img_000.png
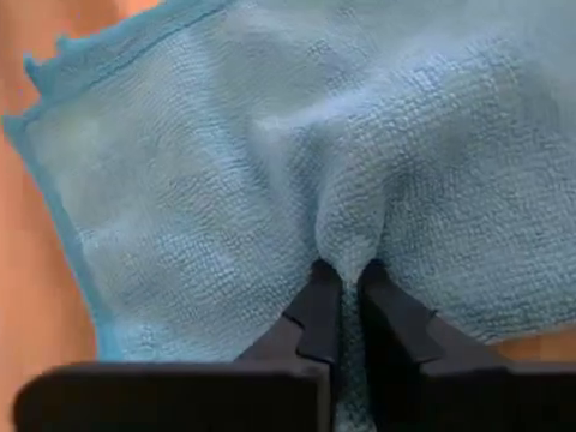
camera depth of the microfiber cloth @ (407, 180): 0.098 m.
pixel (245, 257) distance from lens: 0.113 m.
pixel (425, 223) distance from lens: 0.101 m.
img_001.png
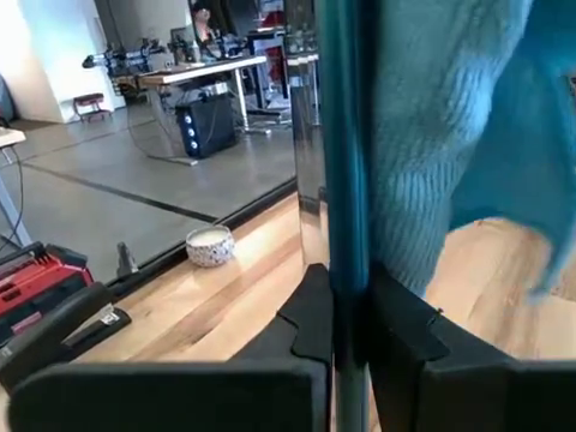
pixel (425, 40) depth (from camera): 0.082 m.
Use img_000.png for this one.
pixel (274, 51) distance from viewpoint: 0.125 m.
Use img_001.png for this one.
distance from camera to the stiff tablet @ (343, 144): 0.082 m.
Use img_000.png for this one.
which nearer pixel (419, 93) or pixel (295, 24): Pixel (419, 93).
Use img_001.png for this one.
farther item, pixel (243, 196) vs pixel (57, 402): Pixel (243, 196).
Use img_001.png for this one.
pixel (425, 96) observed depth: 0.086 m.
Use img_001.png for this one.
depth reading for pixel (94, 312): 0.443 m.
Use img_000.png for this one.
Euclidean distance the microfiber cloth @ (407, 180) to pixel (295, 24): 0.064 m.
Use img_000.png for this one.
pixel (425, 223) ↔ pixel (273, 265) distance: 0.043 m.
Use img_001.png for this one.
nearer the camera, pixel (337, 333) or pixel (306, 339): Pixel (306, 339).
